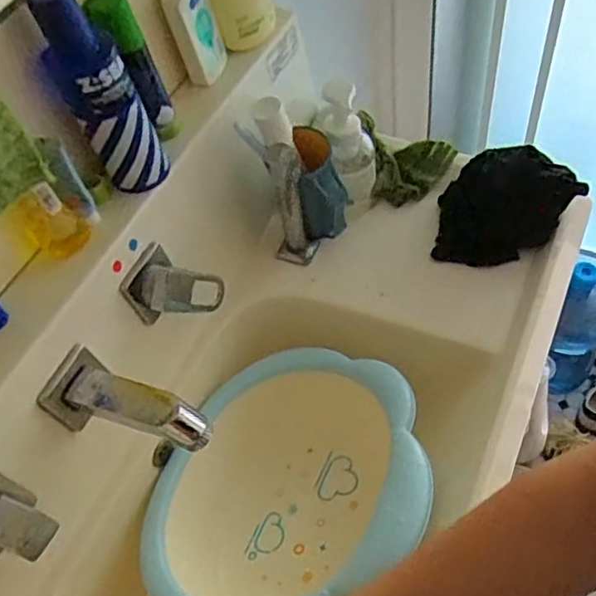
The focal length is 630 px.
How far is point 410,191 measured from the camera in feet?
2.647

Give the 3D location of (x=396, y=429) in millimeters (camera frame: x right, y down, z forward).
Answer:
(101, 135, 623)

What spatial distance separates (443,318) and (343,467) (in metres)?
0.211

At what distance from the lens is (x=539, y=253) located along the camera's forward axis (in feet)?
2.371

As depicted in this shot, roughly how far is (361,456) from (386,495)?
16.6 cm

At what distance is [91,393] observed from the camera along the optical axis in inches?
22.07

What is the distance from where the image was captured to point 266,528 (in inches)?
27.39

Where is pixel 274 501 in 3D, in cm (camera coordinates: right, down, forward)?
(-2.6, 24.1, 72.9)

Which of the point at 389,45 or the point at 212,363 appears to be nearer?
the point at 212,363

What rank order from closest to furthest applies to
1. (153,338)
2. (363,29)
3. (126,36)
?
(126,36) < (153,338) < (363,29)

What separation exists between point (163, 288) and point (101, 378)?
0.111 metres

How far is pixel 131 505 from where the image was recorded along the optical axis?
0.658 metres

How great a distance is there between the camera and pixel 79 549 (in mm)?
622

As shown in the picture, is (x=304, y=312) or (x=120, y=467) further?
(x=304, y=312)

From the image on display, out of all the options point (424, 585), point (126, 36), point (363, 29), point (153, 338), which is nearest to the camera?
point (424, 585)

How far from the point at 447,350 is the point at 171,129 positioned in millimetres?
362

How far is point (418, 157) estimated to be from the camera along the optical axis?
79.8 cm

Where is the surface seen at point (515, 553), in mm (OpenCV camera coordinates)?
(112, 132, 299)

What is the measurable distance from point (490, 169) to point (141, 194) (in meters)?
0.367

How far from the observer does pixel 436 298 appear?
0.720m

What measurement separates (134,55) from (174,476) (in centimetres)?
40.0

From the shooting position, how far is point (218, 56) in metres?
0.712
